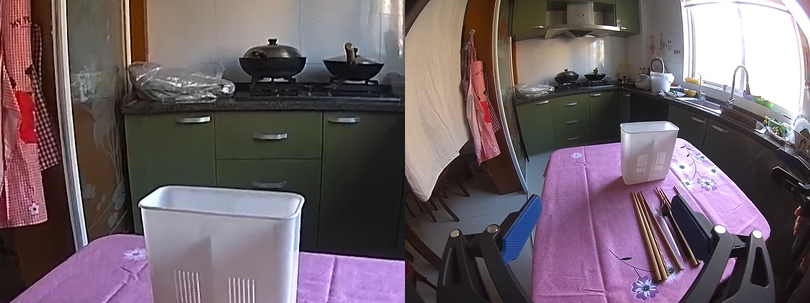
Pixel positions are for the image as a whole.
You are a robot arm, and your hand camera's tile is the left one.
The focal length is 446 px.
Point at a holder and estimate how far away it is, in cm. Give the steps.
Position in the image: (221, 269)
Endpoints: (148, 268), (298, 279)
Size in the image = sqrt((298 - 148)**2 + (279 - 268)**2) = 150 px
Actual size ~ 14.1 cm
Depth = focal length * actual size / size in the image = 446 * 14.1 / 150 = 41.9 cm
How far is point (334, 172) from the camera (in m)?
1.952
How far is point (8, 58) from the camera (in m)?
1.227
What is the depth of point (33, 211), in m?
1.357
